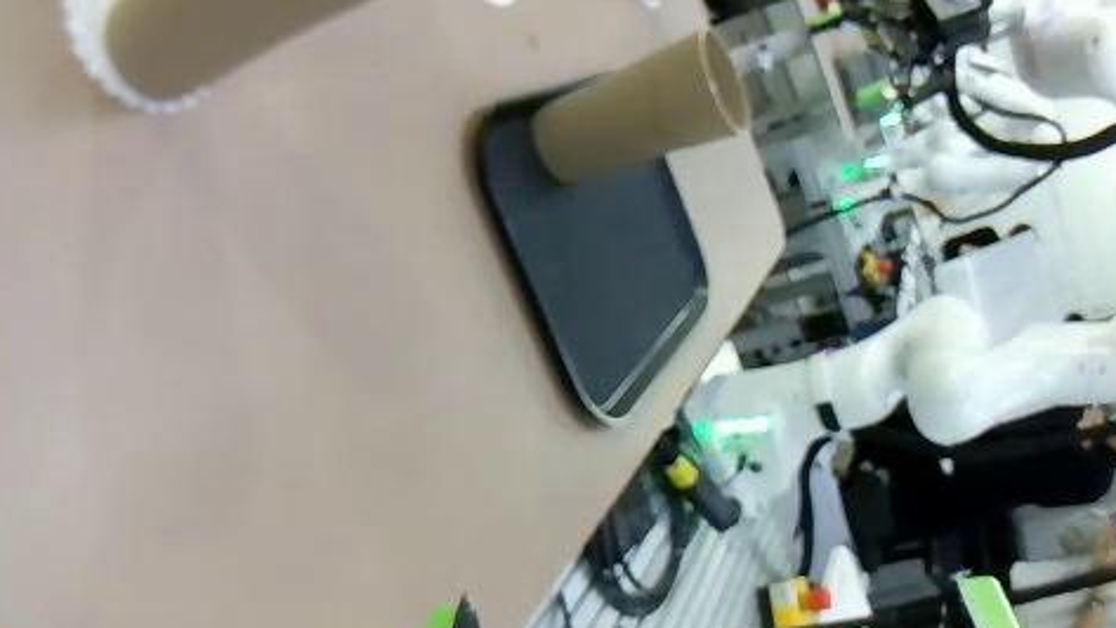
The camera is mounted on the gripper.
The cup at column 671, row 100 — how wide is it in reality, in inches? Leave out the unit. 3
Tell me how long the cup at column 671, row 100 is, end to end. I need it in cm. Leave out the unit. 17
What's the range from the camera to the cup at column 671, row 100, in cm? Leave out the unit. 62
